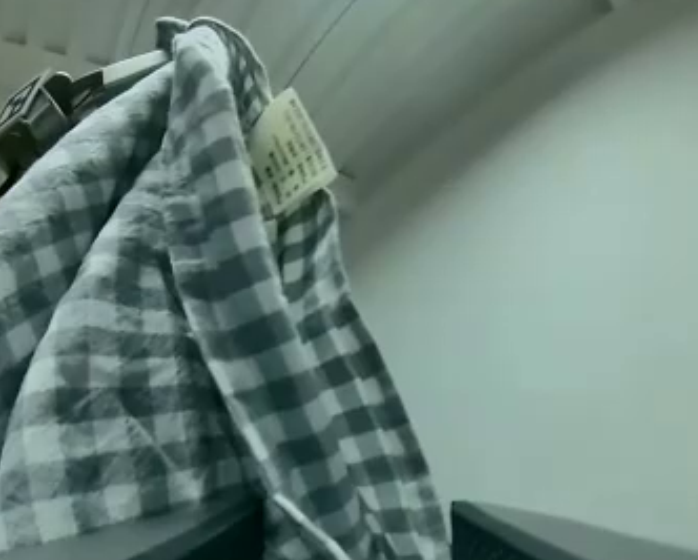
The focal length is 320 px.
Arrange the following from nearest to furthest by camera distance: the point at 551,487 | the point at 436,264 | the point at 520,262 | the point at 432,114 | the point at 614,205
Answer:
1. the point at 551,487
2. the point at 614,205
3. the point at 520,262
4. the point at 436,264
5. the point at 432,114

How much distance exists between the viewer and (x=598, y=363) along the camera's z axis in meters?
0.708

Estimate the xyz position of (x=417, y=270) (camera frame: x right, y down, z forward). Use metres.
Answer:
(0.302, -0.046, 1.400)

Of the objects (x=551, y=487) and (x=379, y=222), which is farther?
(x=379, y=222)

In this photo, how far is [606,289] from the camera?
2.495 feet

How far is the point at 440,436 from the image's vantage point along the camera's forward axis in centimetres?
101.1

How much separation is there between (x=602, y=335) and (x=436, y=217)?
33.96 inches

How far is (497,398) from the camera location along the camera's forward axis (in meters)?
0.906

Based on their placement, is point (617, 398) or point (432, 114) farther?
point (432, 114)

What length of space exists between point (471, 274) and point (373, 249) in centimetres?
66.3

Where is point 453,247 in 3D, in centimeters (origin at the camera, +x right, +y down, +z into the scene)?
(42.4, -14.2, 128.2)

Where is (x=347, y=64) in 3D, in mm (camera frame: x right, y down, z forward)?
(-7, -1022, 1414)

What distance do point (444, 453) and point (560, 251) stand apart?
2.584 feet

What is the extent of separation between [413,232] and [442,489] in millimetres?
1116

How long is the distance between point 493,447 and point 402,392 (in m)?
0.450

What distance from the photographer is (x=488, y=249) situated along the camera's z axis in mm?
1140

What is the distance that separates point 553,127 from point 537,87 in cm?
26.8

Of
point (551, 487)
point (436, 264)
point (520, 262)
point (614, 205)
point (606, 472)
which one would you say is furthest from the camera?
point (436, 264)

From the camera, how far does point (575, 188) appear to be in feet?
3.070

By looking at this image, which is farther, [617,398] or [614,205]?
[614,205]

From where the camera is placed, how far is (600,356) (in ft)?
2.330

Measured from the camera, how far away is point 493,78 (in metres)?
1.408

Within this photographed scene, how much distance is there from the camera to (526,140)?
3.777ft
